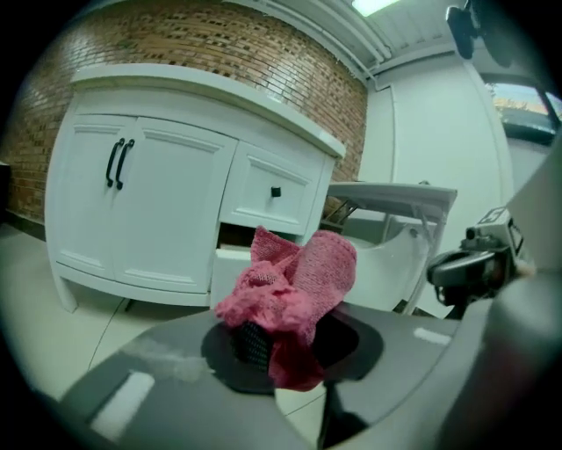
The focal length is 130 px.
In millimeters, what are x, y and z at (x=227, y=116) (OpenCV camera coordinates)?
(-148, -295, 275)

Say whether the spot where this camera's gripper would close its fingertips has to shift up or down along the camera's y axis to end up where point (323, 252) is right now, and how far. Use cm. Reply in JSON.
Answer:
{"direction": "up", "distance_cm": 3.8}

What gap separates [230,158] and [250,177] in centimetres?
7.2

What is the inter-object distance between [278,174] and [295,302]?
37.4cm

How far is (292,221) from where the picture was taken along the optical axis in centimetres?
43.9

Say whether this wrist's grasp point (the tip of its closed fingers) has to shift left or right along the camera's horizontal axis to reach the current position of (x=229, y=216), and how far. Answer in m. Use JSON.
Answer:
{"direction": "left", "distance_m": 0.153}

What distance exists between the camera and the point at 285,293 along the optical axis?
0.224 feet

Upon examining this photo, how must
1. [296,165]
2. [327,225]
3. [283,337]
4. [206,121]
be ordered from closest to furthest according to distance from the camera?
1. [283,337]
2. [206,121]
3. [296,165]
4. [327,225]

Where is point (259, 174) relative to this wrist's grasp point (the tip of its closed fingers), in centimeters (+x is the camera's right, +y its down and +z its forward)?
(-7.6, -20.3, 24.4)

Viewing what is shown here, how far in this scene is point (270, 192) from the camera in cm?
38.2

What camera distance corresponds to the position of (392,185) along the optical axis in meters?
0.463

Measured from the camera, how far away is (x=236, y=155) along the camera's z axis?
1.024ft

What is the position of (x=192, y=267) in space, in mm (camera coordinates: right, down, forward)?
(-253, 111, 319)

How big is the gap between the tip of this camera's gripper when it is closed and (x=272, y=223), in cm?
30.5

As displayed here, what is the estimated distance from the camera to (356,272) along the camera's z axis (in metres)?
0.590

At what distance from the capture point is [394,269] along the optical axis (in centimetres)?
49.2

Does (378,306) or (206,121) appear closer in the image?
(206,121)

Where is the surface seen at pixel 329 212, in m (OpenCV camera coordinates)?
(0.413, -0.139, 1.150)

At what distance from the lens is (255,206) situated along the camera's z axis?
37.1cm

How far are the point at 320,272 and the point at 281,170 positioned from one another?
36.5cm

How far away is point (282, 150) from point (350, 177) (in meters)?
1.121

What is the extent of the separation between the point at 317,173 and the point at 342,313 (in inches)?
17.85

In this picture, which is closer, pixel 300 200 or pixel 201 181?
pixel 201 181

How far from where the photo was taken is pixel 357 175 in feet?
4.134

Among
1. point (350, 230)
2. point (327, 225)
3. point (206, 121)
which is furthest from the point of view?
point (350, 230)

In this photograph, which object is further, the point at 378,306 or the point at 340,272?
the point at 378,306

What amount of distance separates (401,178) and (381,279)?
0.933m
